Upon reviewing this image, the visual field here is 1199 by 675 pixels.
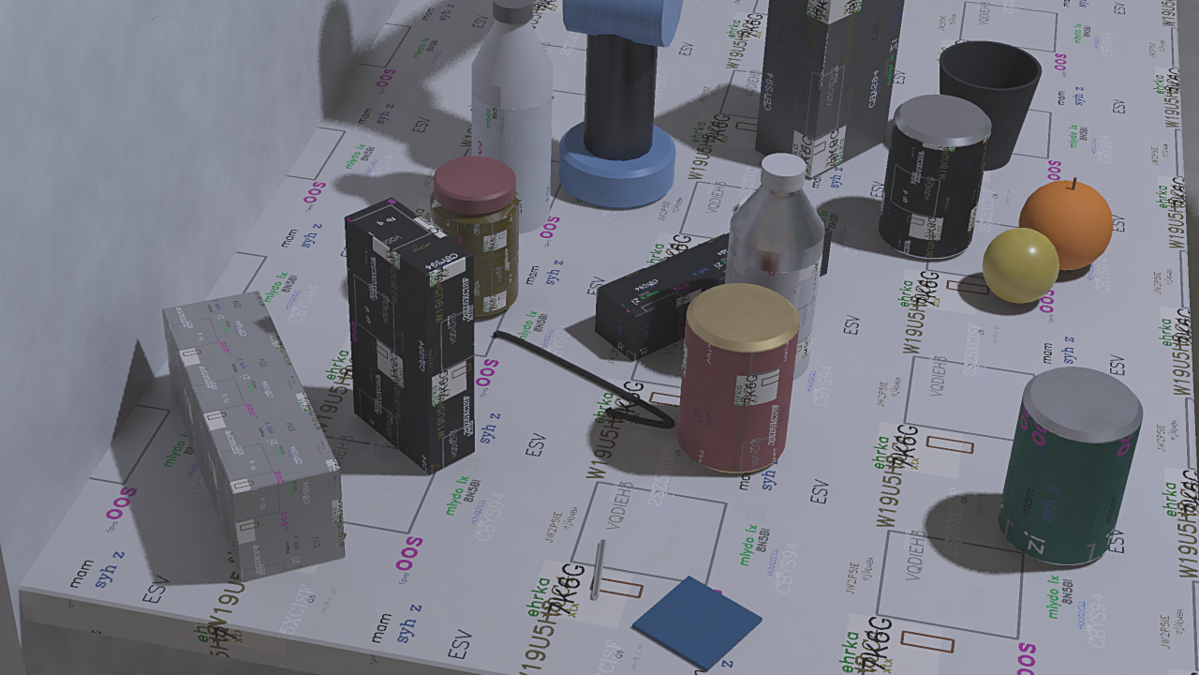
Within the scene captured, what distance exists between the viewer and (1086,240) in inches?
59.12

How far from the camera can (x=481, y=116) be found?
1.503m

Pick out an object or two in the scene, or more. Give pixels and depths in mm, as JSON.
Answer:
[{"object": "box", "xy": [411, 333], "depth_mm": 1265}, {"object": "bottle", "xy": [515, 107], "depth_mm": 1488}]

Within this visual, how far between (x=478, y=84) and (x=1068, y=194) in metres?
0.455

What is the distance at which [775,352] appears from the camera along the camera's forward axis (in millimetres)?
1274

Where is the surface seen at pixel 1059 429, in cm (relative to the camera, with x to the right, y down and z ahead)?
(28.1, 5.6, 121.0)

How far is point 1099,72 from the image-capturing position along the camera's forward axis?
1.801m

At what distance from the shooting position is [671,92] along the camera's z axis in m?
1.745

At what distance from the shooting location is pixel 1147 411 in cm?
140.3

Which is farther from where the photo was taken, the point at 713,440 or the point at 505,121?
the point at 505,121

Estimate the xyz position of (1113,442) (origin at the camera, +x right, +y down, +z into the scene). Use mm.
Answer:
(313, 64, 1207)

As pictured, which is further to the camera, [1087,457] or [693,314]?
[693,314]

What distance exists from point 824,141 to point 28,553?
728 millimetres

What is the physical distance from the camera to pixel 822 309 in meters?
1.489

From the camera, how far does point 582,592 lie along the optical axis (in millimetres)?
1236

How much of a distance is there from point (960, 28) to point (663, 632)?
858 millimetres

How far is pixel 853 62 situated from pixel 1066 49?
1.083ft

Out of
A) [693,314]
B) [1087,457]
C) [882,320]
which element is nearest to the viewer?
[1087,457]
